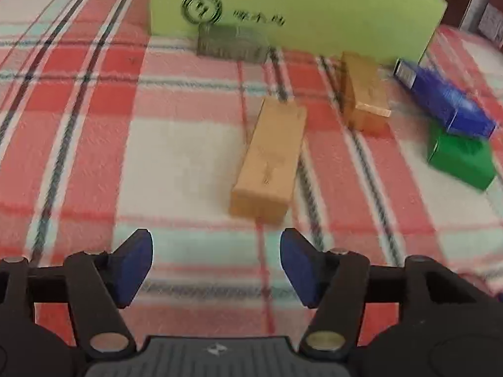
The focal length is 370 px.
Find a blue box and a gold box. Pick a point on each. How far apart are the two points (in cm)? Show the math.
Blue box: at (446, 98), depth ≈ 25.4 cm
Gold box: at (269, 161), depth ≈ 20.3 cm
Gap in the image plane ≈ 16.4 cm
Depth gap = 25.4 - 20.3 = 5.1 cm
Total distance = sqrt(gap in the image plane^2 + depth gap^2) = sqrt(16.4^2 + 5.1^2) = 17.2 cm
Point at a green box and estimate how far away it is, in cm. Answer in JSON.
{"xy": [461, 157], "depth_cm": 23.7}
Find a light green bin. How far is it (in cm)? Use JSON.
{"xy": [291, 9], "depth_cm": 29.6}
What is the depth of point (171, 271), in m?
0.17
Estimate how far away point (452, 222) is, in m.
0.22
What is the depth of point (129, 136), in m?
0.23
